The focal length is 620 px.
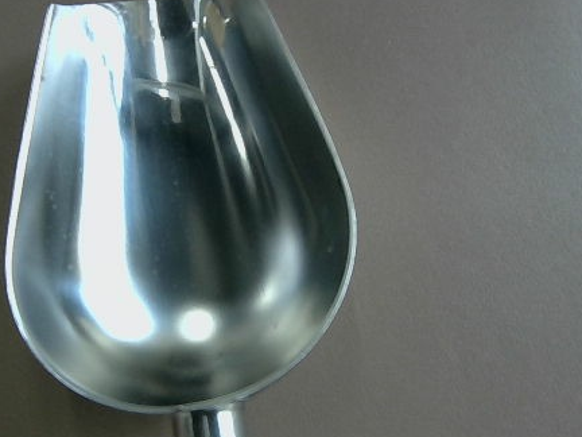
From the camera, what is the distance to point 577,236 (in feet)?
0.689

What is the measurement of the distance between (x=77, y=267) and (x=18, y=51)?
3.70 inches

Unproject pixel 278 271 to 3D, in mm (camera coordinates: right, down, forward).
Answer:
(-4, 16, 186)

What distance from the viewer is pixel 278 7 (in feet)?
0.734

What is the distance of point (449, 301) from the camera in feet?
0.679

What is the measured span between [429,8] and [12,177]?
160 millimetres

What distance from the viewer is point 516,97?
8.57 inches

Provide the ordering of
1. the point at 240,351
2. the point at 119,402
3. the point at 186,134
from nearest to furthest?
1. the point at 119,402
2. the point at 240,351
3. the point at 186,134

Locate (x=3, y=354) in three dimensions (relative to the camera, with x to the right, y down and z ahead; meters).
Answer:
(-0.096, 0.046, 0.205)

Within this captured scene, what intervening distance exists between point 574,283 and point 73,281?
15.7 centimetres

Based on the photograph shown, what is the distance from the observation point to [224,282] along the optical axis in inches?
7.44

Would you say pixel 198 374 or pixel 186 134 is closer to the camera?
pixel 198 374

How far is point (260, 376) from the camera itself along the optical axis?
167mm

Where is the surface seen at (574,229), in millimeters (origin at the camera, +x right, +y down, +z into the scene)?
(92, 4, 210)

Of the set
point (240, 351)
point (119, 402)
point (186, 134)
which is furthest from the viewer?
point (186, 134)

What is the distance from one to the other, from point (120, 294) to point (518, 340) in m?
0.125

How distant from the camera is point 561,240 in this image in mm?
210

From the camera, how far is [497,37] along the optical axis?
0.726ft

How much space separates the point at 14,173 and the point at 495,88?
171mm

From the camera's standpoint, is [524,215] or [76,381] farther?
[524,215]

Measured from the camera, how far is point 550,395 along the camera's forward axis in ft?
0.662

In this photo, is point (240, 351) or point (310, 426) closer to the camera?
point (240, 351)

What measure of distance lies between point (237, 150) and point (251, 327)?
5.5 centimetres
